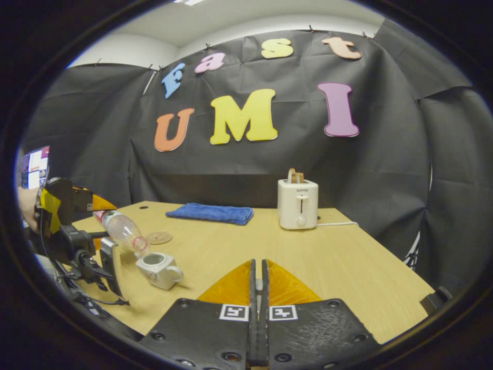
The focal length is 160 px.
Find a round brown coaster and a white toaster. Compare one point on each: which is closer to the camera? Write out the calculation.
Round brown coaster: at (159, 237), depth ≈ 41.0 cm
White toaster: at (297, 204), depth ≈ 49.8 cm
Compare the depths: 41.0 < 49.8
Closer: round brown coaster
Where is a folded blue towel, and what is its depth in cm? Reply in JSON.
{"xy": [211, 213], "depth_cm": 64.4}
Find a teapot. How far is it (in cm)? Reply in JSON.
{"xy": [157, 267], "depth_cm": 18.8}
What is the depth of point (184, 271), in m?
0.269
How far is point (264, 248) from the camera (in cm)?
39.9
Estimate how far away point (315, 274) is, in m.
0.266
